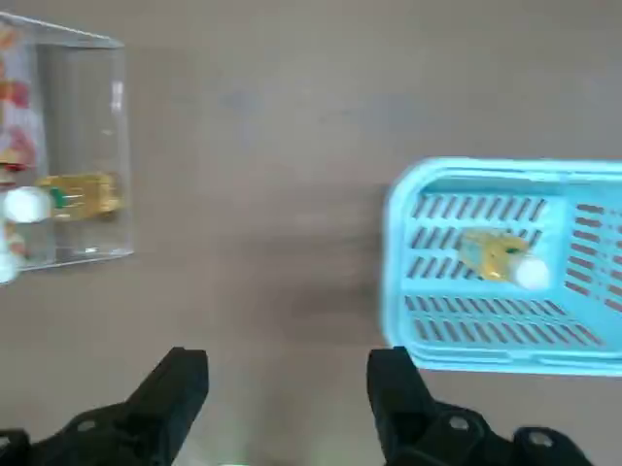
Looking through the camera, pixel <604, 245> is about 0.486 m away.
The camera is separated from pixel <577, 229> by 0.534 m.
In the real scene, pixel <496, 83> and pixel <604, 245> are separated by 0.263 m, point to point.
Of the pair pixel <496, 83> and pixel <86, 299>, the one farther out is pixel <86, 299>.
The 3D distance between pixel <86, 299> and pixel <287, 126> comes to 0.430 m.
In camera coordinates, pixel <287, 126> has a depth of 0.551 m.
